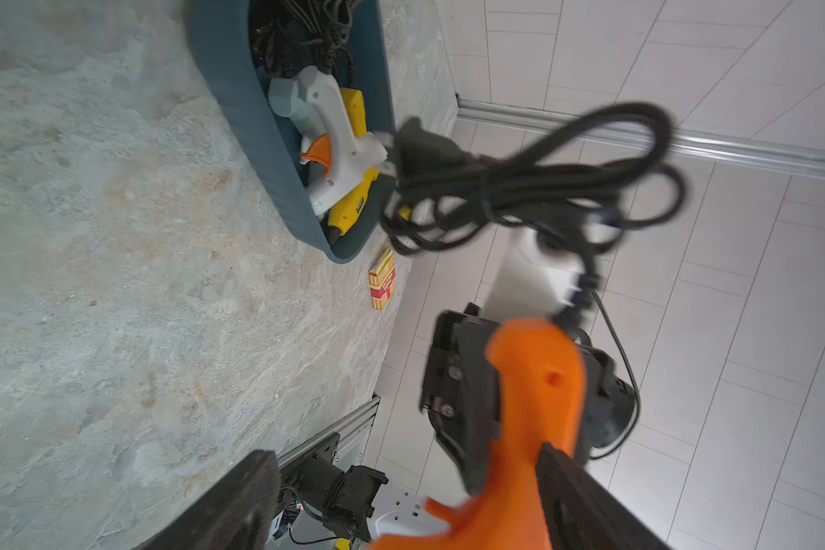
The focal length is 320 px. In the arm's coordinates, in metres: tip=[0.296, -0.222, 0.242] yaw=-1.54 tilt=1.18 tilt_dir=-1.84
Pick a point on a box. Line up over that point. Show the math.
Box: at (245, 113)
Going straight down, the gripper lands at: (2, 266)
Offset right in the picture ≈ 0.139 m
Offset up in the picture ≈ 0.035 m
Picture right, in the arm's axes = (cos(yaw), sin(yaw)) = (cos(-1.54), sin(-1.54)) = (0.031, -1.000)
Picture up, in the arm's axes = (-sin(yaw), cos(yaw)) = (1.000, 0.031)
Move = offset right × picture right + offset up × picture up = 0.139 × (0.031, -1.000) + 0.035 × (1.000, 0.031) = (0.039, -0.138) m
Target = tip + move = (0.296, -0.222) + (0.039, -0.138) = (0.335, -0.360) m
Length of the move = √(0.039² + (-0.138)²) = 0.143 m
Already lined up (within 0.02 m)? 0.143 ≥ 0.02, so no
